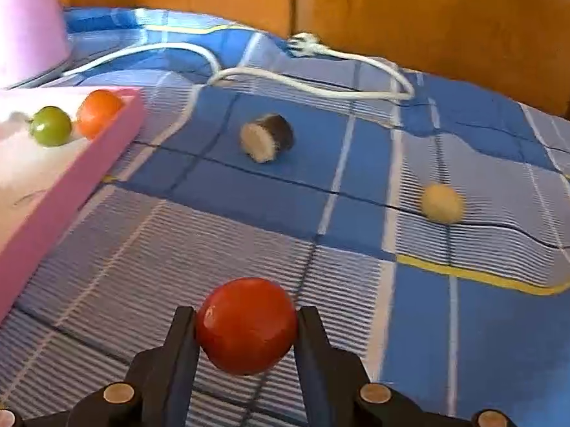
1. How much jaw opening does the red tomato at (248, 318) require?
29 mm
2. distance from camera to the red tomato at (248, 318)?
105 mm
